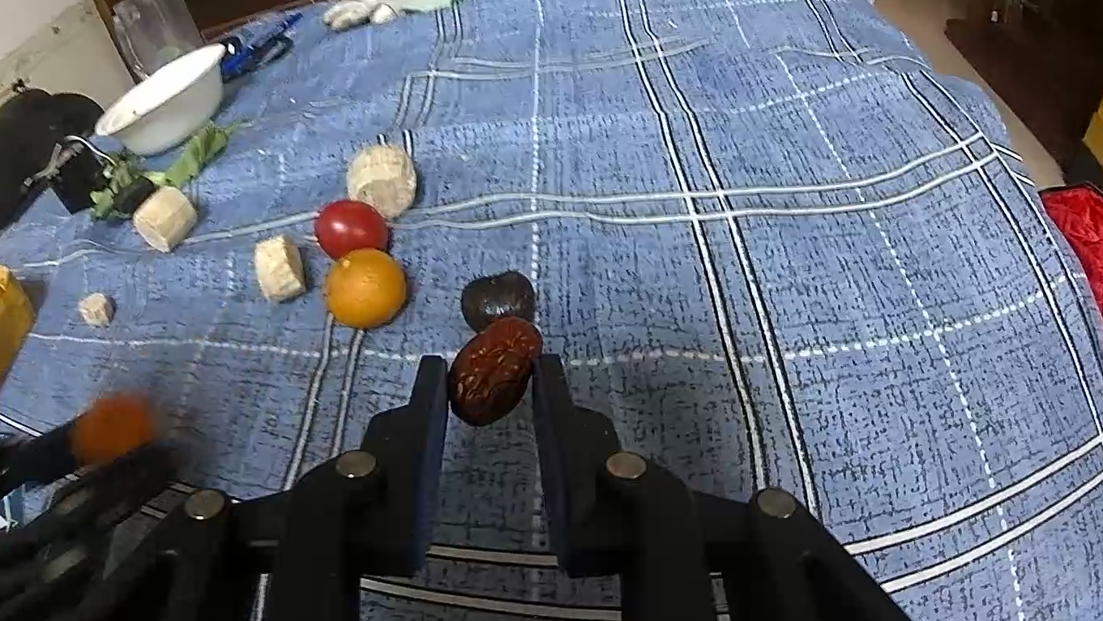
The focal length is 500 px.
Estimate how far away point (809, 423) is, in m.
0.125
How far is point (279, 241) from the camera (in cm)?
20.6
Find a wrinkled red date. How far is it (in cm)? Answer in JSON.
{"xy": [494, 370], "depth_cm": 11.6}
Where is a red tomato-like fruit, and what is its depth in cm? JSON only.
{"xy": [351, 229], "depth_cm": 20.5}
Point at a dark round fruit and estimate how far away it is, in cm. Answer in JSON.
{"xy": [497, 297], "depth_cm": 17.1}
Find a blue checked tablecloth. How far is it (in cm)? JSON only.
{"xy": [776, 166], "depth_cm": 20.8}
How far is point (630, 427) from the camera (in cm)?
14.3
